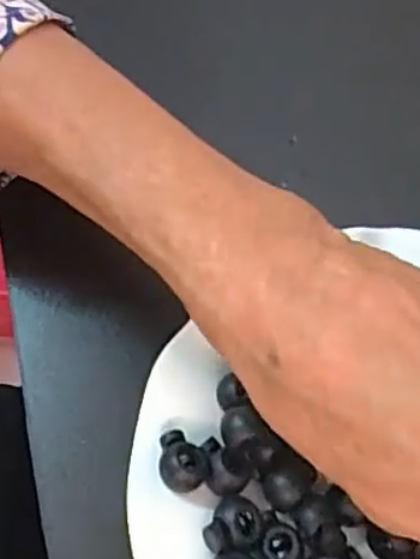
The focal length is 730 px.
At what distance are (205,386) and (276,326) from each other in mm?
74

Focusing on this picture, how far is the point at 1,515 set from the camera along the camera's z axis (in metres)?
0.500

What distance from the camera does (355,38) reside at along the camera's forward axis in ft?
1.565

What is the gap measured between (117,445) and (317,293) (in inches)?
4.60

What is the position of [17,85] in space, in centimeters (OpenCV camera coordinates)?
(-6.6, -6.6, 23.8)

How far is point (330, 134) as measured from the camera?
54.2 centimetres

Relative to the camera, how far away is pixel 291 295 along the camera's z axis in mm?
201

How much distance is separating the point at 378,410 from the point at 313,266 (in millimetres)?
40

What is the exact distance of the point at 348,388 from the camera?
19.3 cm

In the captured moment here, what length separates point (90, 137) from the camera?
0.767 feet

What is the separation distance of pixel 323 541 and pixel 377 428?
7.4 cm

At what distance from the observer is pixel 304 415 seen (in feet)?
0.658

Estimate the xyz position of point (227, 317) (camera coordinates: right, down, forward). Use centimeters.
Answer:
(0.4, 1.0, 20.5)

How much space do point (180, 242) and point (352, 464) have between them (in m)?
0.074

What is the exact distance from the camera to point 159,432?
260mm

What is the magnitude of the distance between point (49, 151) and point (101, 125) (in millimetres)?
19

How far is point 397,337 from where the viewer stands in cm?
19.4

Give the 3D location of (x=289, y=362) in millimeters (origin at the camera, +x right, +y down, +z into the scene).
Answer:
(20, 21, 198)
